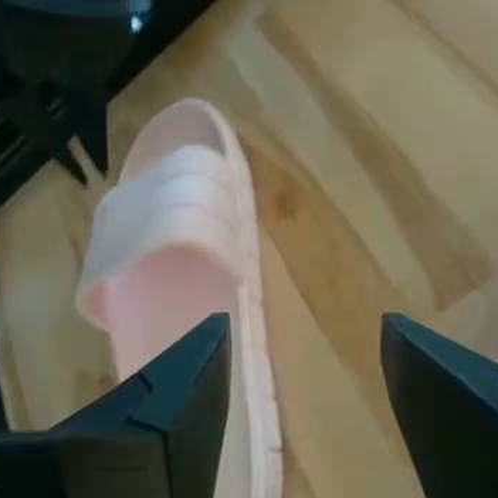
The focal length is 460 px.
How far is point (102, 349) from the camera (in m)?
0.302
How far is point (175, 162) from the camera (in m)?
0.255
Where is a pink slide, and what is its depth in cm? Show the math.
Position in the image: (172, 254)
Edges: (89, 320), (261, 301)
Size in the image = √((261 - 89)² + (320 - 301)²) = 173 px
Actual size ≈ 9.8 cm
Depth = focal length × actual size / size in the image = 460 × 9.8 / 173 = 26.1 cm
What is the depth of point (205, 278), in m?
0.249
